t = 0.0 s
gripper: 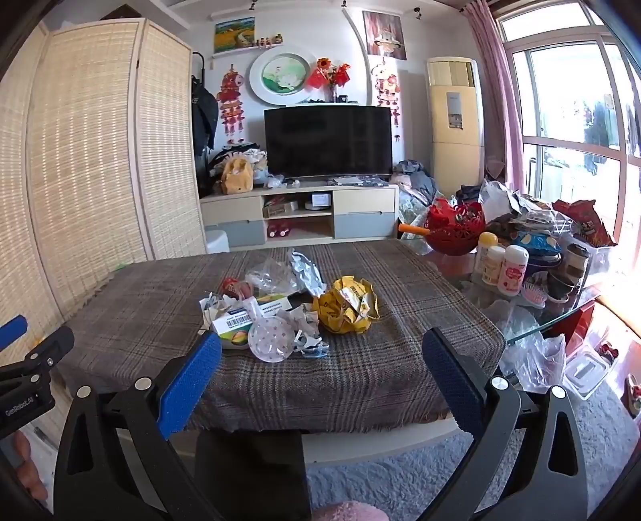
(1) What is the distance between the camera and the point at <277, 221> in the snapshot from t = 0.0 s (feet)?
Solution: 6.1
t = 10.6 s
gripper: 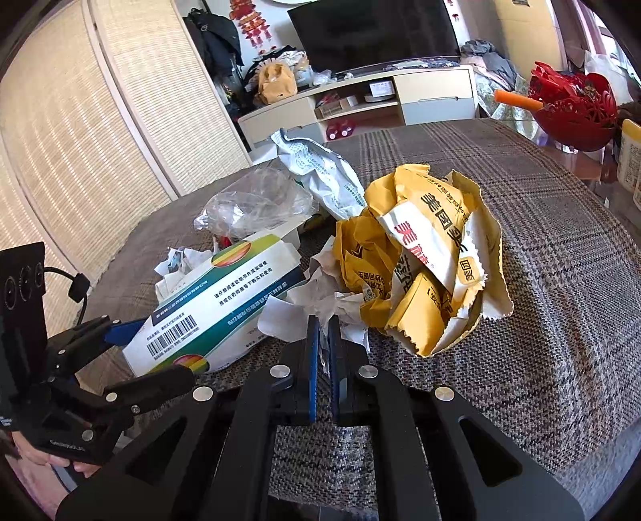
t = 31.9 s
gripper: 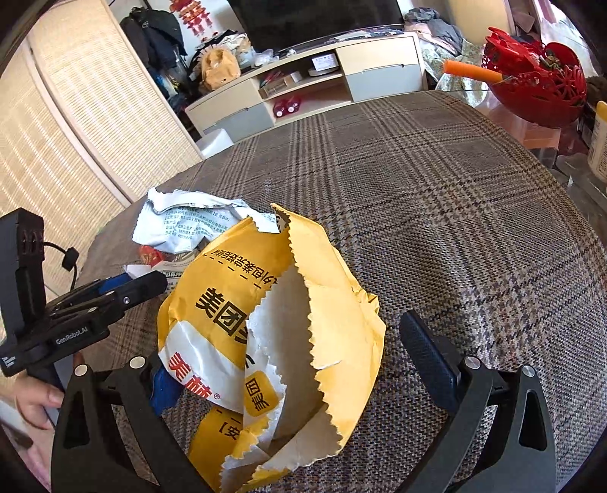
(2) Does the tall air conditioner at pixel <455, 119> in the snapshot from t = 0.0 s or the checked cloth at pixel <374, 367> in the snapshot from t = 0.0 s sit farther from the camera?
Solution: tall air conditioner
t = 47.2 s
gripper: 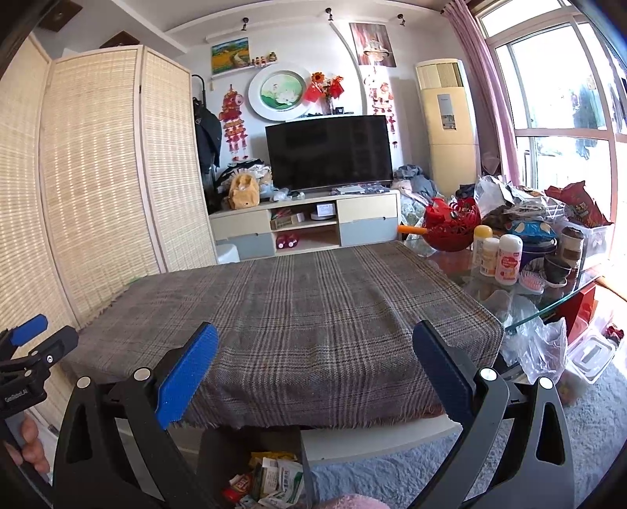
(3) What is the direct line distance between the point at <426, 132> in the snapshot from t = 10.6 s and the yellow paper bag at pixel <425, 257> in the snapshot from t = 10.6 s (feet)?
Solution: 1.3
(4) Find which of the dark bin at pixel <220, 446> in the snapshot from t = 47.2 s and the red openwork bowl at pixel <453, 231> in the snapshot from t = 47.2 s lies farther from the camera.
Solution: red openwork bowl
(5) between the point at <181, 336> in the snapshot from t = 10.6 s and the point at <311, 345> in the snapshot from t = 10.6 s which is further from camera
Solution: point at <181, 336> in the snapshot from t = 10.6 s
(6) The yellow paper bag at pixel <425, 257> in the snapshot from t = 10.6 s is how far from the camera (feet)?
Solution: 0.3
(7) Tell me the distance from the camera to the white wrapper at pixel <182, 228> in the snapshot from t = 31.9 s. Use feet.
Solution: 0.4
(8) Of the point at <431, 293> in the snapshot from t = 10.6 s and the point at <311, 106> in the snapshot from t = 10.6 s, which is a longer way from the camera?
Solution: point at <311, 106> in the snapshot from t = 10.6 s
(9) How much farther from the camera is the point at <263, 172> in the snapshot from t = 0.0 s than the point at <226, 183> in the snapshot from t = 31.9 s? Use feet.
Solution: 5.1
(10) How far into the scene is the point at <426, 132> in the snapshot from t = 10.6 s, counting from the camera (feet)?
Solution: 1.2
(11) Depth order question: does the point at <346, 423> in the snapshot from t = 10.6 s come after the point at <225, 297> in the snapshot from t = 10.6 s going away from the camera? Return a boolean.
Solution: False
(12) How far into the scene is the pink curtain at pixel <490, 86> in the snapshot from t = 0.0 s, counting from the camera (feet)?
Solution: 4.3
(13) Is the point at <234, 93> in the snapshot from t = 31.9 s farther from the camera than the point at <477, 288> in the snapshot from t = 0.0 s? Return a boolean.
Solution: True
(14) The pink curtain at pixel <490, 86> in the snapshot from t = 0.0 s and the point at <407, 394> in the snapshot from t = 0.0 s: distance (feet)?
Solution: 7.9
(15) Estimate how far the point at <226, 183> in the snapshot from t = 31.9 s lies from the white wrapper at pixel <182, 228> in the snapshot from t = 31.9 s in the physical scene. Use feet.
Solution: 0.7
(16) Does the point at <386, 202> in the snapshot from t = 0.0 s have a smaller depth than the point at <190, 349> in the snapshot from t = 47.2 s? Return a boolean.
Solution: False
